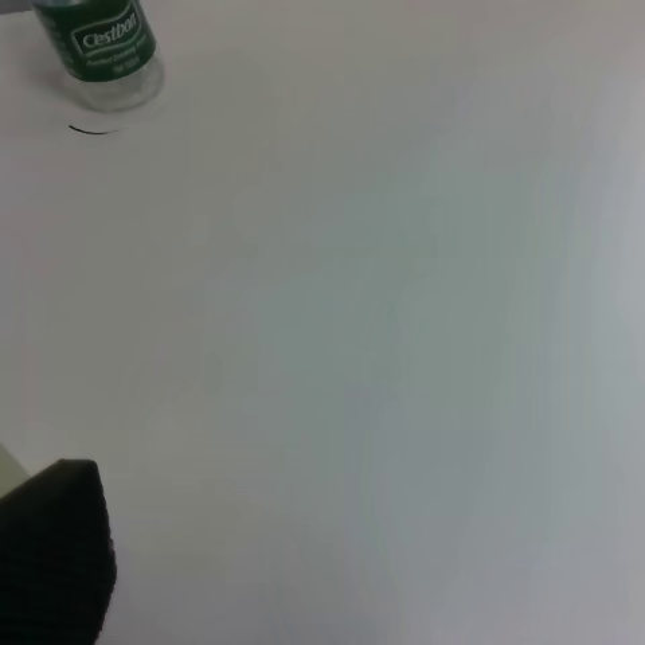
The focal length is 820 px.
[request] Do I correct left or right to get aligned with the green label located at 102,39?
[reply] Left, I think.
[request] In the camera's picture, would you move the gripper up or down to point at the green label located at 102,39?
[reply] Camera frame says up.
[request] How much more forward travel do the fingers need to be level with the green label located at 102,39?
[reply] The green label located at 102,39: 383 mm.
